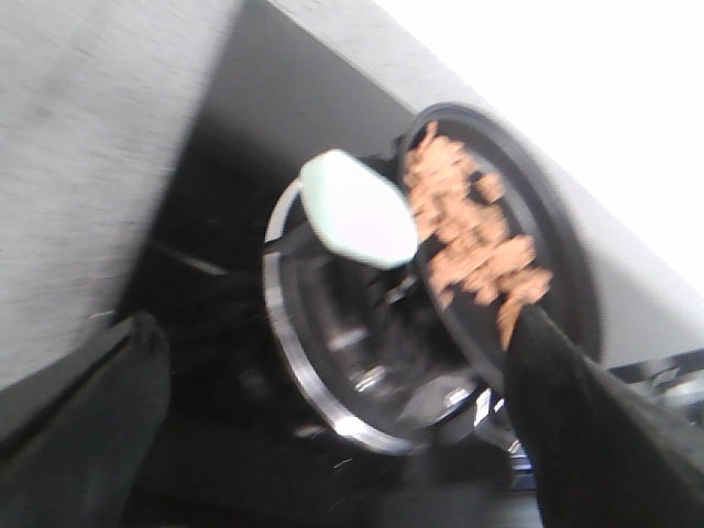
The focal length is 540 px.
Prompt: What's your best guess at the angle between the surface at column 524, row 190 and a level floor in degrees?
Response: 55

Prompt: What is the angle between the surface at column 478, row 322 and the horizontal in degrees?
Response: 2

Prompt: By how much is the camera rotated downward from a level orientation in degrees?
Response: 43

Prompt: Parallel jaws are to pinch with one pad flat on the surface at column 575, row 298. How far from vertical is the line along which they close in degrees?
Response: 51

